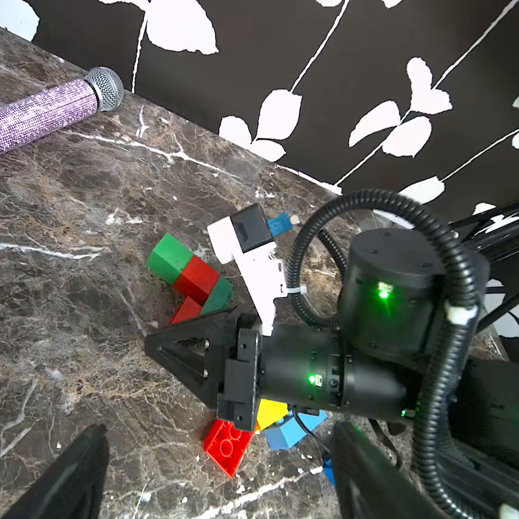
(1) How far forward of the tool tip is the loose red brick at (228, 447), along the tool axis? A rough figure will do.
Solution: Approx. 0.12 metres.
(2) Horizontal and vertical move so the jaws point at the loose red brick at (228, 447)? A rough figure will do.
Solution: Right: 0.01 metres and down: 0.18 metres.
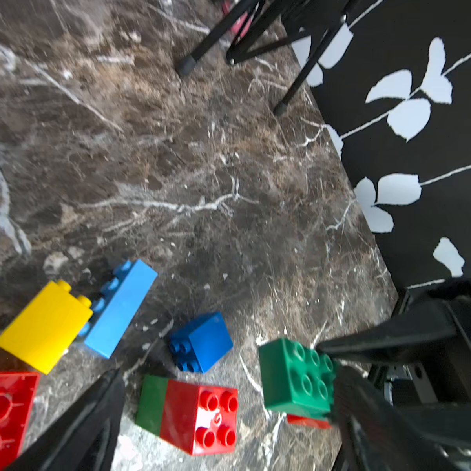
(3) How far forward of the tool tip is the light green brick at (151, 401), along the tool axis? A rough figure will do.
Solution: Approx. 0.06 metres.
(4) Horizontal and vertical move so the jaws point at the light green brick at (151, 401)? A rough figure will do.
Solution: Left: 0.05 metres and down: 0.10 metres.
